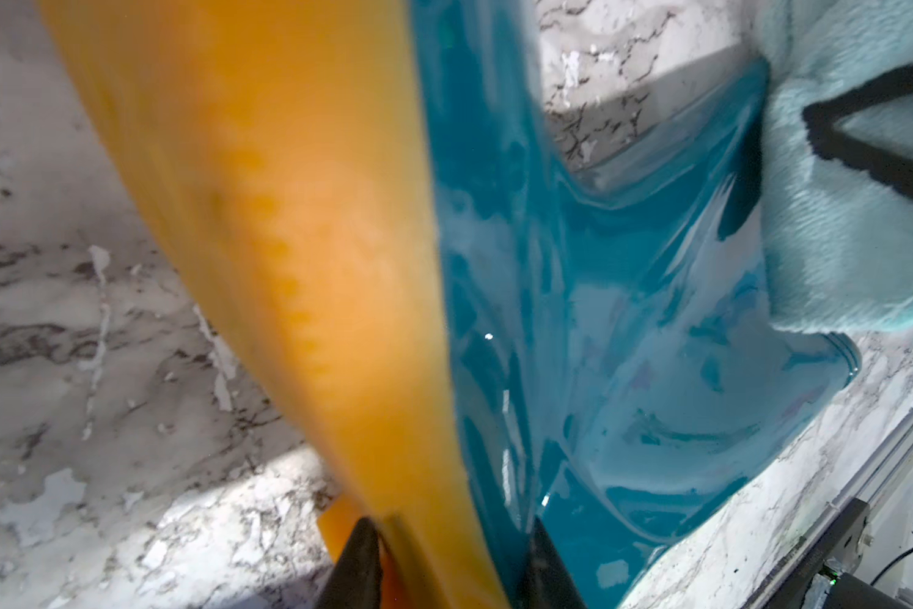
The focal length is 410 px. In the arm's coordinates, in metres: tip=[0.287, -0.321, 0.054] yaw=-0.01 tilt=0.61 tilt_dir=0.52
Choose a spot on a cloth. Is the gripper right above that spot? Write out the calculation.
Cloth: pixel (874, 261)
Where the gripper would land: (372, 452)
Gap right in the image ≈ 0.154 m
Gap up in the image ≈ 0.054 m
Image right, in the arm's axes = (cos(yaw), sin(yaw)) = (cos(-0.01), sin(-0.01)) = (1.000, -0.010)
Image up, in the arm's axes = (-sin(yaw), cos(yaw)) = (0.010, 1.000)
Move = gap right * image right + gap up * image up = 0.154 * (1.000, -0.010) + 0.054 * (0.010, 1.000) = (0.155, 0.052) m
Target = tip + move = (0.287, -0.321) + (0.155, 0.052) = (0.442, -0.269) m
Distance to move = sqrt(0.155^2 + 0.052^2) = 0.163 m
Lined up (within 0.02 m)? 0.163 >= 0.02, so no
